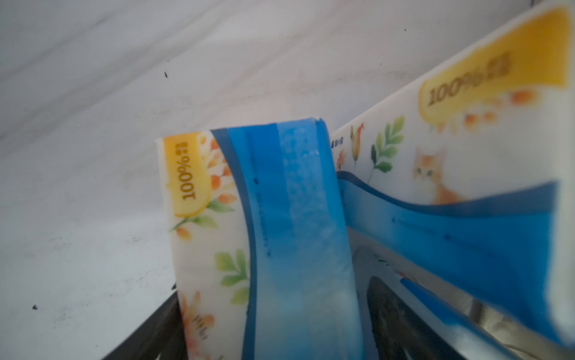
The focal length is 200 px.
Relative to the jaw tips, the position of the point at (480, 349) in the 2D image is lower.
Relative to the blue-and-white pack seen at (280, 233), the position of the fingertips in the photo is lower.
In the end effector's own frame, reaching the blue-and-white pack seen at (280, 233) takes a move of 0 cm to the left, 4 cm up and 1 cm back.
